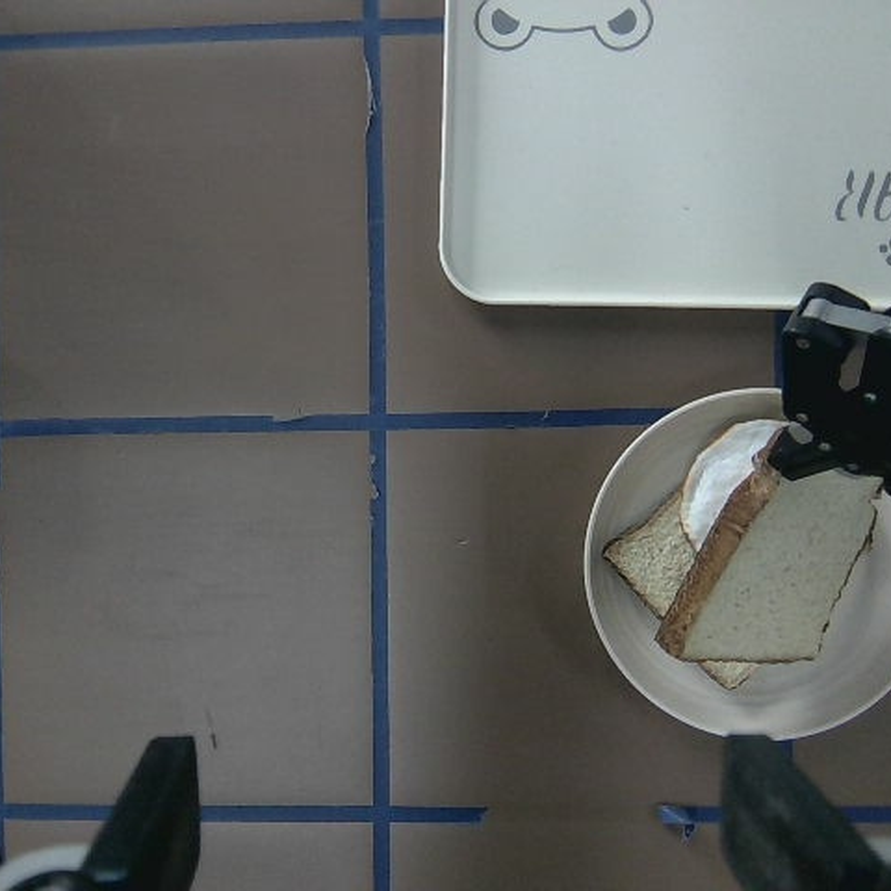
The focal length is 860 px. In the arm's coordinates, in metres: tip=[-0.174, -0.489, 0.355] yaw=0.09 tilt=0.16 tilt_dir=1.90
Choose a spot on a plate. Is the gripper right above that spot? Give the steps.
Plate: at (886, 611)
Going straight down, the gripper lands at: (435, 566)
Offset right in the picture ~ 0.259 m
Offset up in the picture ~ -0.028 m
Picture right, in the arm's axes = (cos(yaw), sin(yaw)) = (cos(0.09), sin(0.09)) = (0.996, 0.090)
Picture up, in the arm's axes = (-sin(yaw), cos(yaw)) = (-0.090, 0.996)
Move = offset right * picture right + offset up * picture up = 0.259 * (0.996, 0.090) + (-0.028) * (-0.090, 0.996) = (0.260, -0.005) m
Target = tip + move = (-0.174, -0.489) + (0.260, -0.005) = (0.086, -0.494) m
Distance to move = sqrt(0.260**2 + (-0.005)**2) = 0.260 m
Lined up (within 0.02 m)? 0.260 >= 0.02, so no
